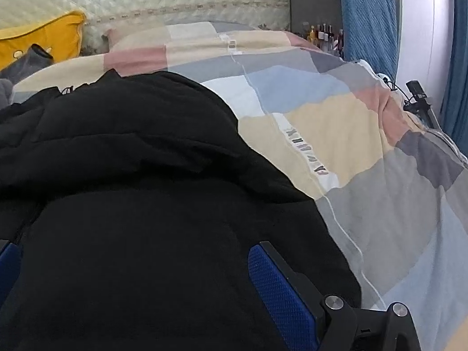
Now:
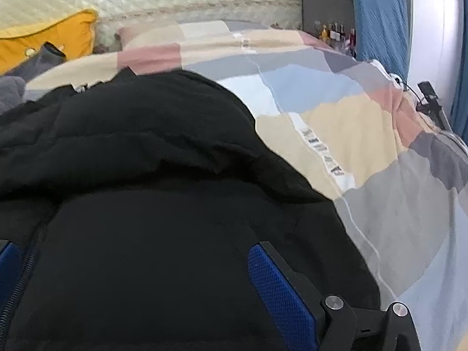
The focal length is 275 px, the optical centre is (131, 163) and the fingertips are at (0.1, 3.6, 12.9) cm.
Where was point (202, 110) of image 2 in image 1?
[182, 111]
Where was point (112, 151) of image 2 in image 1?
[94, 153]
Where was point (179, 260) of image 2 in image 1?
[155, 258]
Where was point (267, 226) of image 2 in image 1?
[245, 225]
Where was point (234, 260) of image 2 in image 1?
[214, 259]
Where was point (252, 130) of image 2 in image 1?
[234, 130]
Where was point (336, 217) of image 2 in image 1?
[318, 216]
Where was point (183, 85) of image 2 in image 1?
[165, 87]
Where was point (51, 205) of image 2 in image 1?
[35, 205]
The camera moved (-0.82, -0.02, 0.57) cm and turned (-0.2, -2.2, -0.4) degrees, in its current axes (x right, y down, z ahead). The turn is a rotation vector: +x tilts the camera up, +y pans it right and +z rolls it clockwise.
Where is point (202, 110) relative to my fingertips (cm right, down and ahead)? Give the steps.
In image 1: (182, 111)
Lens distortion: small
Corrected for the turn = (182, 111) rotated by (0.2, 2.2, 0.4) degrees = (193, 110)
Parallax in x = 193 − 202 = -9 px, too small to triangulate
Depth by eye ≈ 30.0 cm
Right of the camera ≈ 8.0 cm
Down from the camera ≈ -6.0 cm
From the fingertips = (right, down, depth) − fingertips = (8.0, -6.0, 30.0) − (0.1, 3.6, 12.9) = (7.9, -9.6, 17.1) cm
Between the fingers? no
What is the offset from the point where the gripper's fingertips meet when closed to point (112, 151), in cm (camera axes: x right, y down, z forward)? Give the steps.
In image 1: (94, 153)
Lens distortion: small
Corrected for the turn = (94, 153) rotated by (0.2, 2.2, 0.4) degrees = (105, 152)
Parallax in x = 105 − 112 = -7 px, too small to triangulate
Depth by eye ≈ 27.6 cm
Right of the camera = (x − centre x) × depth ÷ focal length = (112 − 131) × 27.6 ÷ 275 = -1.9 cm
Down from the camera = (y − centre y) × depth ÷ focal length = (151 − 163) × 27.6 ÷ 275 = -1.2 cm
From the fingertips = (right, down, depth) − fingertips = (-1.9, -1.2, 27.6) − (0.1, 3.6, 12.9) = (-2.0, -4.8, 14.7) cm
Between the fingers? no
